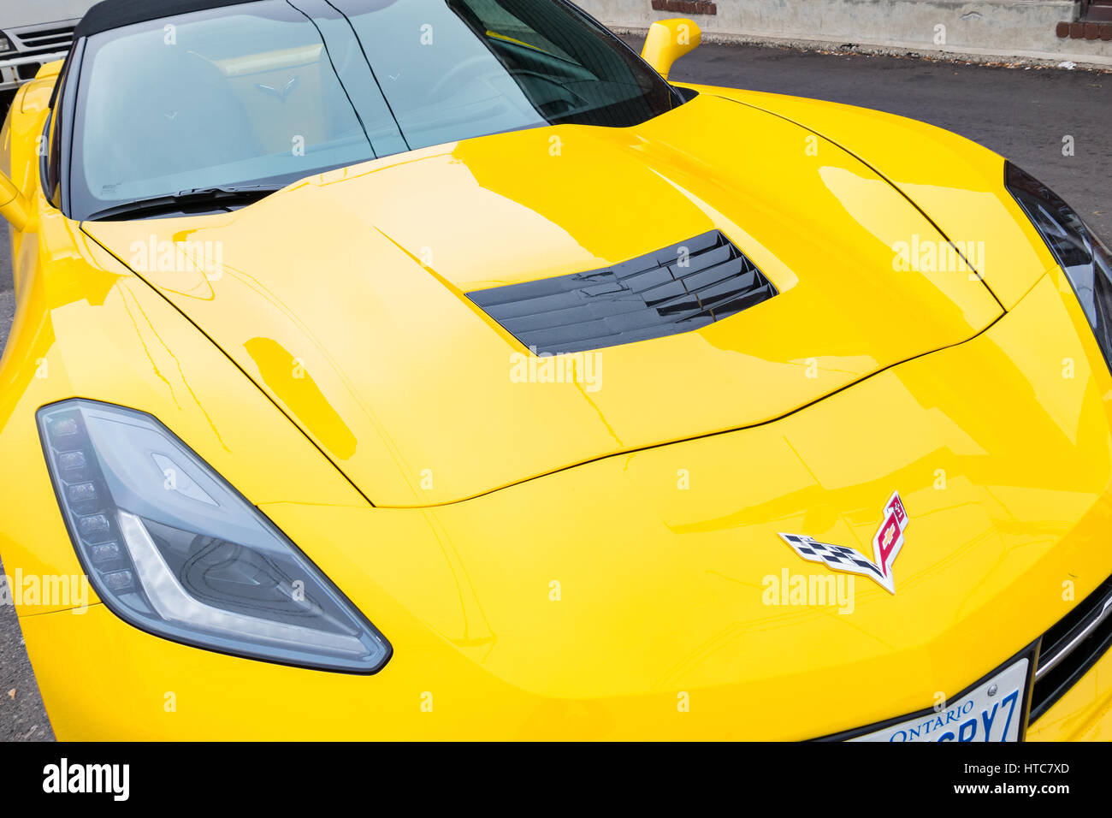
Could you estimate how far the clear headlight lens at pixel (192,547) is from the camera? 2.26 m.
does the black hood vent louver at pixel (629,297) exceed 4 m in distance from the camera
(yes/no) No.
quick q: the license plate at pixel (970,714) under 3 m from the cam? (yes/no) Yes.
At what distance from the camera does the corvette crossed flags emblem at pixel (855,558) appear? 2.22 m.
